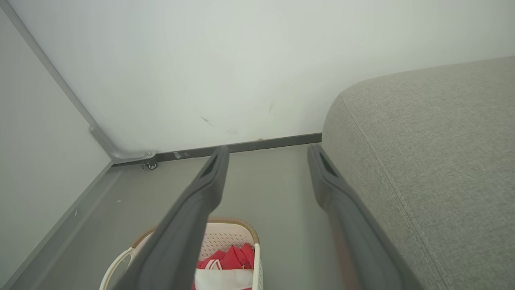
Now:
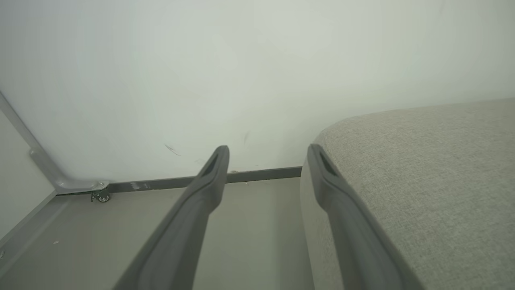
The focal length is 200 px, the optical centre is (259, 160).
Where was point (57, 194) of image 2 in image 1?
[113, 164]
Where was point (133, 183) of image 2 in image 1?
[176, 153]
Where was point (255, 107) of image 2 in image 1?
[280, 78]
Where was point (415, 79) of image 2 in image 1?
[429, 42]
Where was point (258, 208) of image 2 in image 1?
[284, 169]
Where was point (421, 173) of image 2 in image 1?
[414, 110]
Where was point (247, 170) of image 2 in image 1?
[273, 137]
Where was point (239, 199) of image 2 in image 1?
[267, 162]
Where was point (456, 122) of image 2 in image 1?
[451, 74]
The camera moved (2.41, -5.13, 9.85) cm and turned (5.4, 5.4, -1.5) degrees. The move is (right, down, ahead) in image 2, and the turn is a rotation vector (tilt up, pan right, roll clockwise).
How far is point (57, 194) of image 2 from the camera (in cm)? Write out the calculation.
Match in image 1: (113, 164)
Lens distortion: too large to triangulate
Estimated depth ~ 72.4 cm
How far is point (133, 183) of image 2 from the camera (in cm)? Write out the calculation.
Match in image 1: (176, 153)
Lens distortion: small
Corrected for the turn = (176, 153) rotated by (-5.4, -5.4, 1.5) degrees = (153, 169)
Disparity in x = 153 - 133 = 20 px
Pixels from centre = 153 - 259 = -106 px
Depth = (focal length * move right - pixels from centre * move ahead) / disparity = (200 * 2.41 - (-106) * 9.85) / 20 = (482 - (-1044.1)) / 20 = 1526.1 / 20 = 76.3 cm
